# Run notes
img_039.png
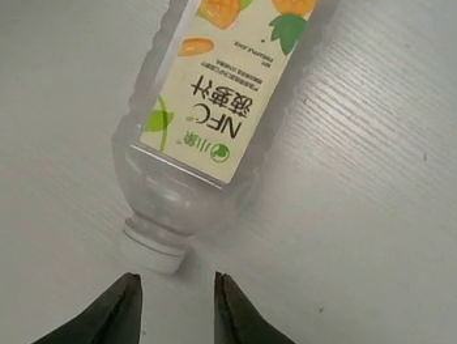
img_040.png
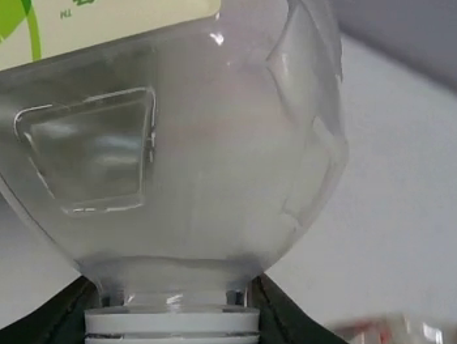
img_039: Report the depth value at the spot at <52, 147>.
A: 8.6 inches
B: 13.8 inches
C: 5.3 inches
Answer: B
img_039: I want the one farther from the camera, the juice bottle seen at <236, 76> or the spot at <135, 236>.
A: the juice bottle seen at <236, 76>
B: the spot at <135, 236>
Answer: B
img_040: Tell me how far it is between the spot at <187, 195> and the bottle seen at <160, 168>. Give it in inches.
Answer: 0.3 inches.
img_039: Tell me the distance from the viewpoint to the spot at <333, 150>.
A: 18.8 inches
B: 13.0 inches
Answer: B
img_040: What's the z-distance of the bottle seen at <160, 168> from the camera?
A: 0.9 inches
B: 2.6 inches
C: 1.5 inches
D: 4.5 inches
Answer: D
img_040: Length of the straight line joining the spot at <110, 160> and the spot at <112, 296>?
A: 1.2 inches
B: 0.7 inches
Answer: A
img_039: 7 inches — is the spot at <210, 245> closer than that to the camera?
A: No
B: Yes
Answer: A
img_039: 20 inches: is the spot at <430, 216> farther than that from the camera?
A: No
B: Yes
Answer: A
